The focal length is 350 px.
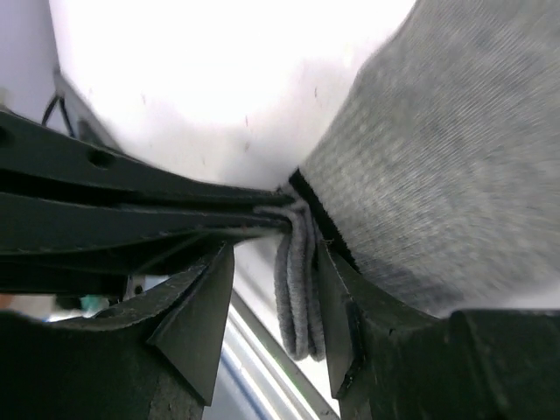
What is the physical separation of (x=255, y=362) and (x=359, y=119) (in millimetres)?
196

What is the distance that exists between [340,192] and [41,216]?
0.12 m

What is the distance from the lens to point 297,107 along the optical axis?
6.32 inches

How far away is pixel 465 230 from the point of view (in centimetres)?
11.2

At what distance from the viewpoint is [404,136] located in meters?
0.12

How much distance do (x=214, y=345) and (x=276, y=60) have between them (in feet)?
0.42

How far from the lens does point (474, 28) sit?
0.318ft

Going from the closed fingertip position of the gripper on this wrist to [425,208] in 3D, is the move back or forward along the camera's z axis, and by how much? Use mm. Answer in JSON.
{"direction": "back", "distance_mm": 28}

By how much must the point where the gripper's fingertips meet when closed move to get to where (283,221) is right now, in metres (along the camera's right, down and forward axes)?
(0.004, -0.012, 0.010)

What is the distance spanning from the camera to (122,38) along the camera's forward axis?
32.2 centimetres

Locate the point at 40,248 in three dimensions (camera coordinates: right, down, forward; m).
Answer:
(-0.090, 0.015, 0.124)

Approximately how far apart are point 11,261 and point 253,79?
134 mm

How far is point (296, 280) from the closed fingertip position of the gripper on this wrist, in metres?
0.02

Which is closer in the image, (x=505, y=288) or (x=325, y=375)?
(x=505, y=288)

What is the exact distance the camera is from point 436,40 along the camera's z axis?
0.11m

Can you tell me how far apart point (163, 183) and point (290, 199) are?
0.06 meters

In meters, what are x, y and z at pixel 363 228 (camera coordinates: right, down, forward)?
(0.032, 0.009, 0.146)

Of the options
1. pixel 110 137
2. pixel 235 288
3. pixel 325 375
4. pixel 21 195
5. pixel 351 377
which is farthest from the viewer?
pixel 110 137

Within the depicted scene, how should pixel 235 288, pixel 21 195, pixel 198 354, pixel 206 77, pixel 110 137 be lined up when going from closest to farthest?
pixel 198 354 → pixel 21 195 → pixel 206 77 → pixel 235 288 → pixel 110 137

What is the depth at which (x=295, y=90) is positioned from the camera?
6.27 inches

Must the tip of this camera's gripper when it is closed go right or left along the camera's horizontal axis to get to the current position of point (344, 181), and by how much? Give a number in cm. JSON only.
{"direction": "right", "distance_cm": 3.0}

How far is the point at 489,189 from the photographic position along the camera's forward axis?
0.340 feet

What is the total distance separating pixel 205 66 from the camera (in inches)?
8.51

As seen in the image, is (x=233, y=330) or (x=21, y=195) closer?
(x=21, y=195)

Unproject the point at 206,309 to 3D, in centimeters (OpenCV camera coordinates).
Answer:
(-2.4, 3.0, 10.3)

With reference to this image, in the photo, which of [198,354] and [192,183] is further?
[192,183]

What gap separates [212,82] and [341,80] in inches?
4.18
